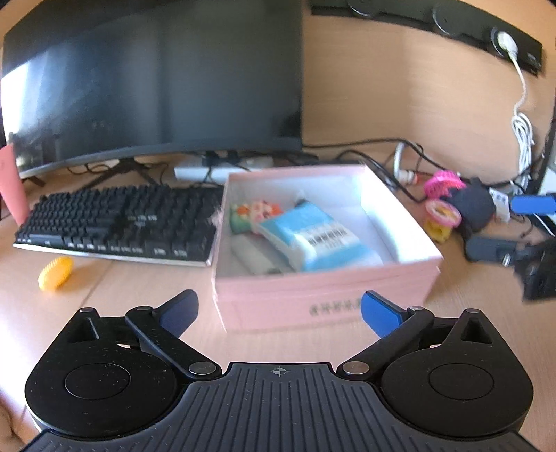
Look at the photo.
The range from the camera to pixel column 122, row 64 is 11.4 inches.
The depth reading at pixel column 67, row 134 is 13.9 inches.
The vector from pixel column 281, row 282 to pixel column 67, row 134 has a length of 19.5 inches.
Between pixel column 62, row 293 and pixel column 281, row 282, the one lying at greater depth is pixel column 62, row 293.
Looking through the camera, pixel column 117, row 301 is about 9.6 inches away.
